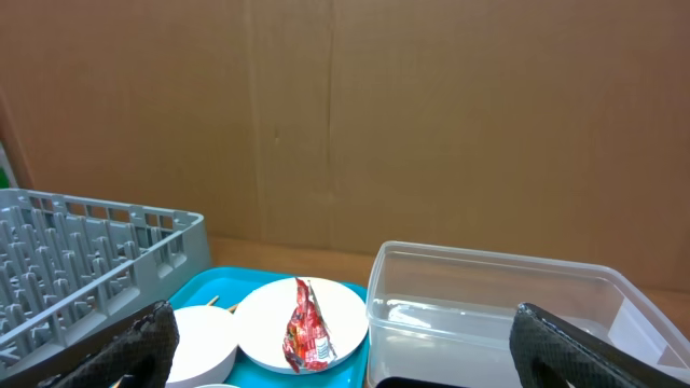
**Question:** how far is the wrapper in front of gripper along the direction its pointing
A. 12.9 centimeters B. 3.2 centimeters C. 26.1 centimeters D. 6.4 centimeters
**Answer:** C.

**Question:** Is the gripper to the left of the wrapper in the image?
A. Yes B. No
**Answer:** B.

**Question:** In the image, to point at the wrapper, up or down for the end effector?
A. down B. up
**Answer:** A.

